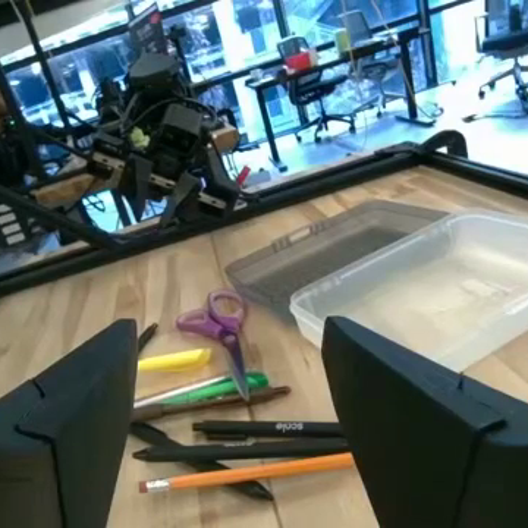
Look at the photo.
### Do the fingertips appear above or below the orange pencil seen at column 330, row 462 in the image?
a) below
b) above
b

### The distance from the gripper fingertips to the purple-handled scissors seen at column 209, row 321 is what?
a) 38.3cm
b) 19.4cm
a

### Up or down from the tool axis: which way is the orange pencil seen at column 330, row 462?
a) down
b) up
a

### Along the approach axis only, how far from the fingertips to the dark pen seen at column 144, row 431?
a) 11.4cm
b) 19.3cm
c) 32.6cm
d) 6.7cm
b

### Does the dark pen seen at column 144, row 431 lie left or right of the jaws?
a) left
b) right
a

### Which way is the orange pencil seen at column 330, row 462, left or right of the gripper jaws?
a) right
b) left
a

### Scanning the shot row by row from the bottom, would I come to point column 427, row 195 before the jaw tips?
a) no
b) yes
a

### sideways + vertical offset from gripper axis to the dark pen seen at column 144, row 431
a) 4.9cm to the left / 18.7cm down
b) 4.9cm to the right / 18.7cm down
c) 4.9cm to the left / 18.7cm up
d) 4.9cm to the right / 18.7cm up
a

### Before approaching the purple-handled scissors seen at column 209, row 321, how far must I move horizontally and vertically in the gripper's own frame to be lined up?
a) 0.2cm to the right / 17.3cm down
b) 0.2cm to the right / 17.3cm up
a

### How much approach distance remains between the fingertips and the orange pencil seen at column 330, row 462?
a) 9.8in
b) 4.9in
b

